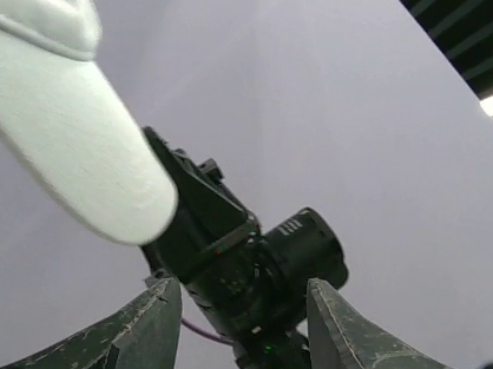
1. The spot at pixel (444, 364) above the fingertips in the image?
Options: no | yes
no
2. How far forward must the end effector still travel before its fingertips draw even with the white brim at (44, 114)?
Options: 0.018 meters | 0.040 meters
0.040 meters
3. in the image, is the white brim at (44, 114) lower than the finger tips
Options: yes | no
no
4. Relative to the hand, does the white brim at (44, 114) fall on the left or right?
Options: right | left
left
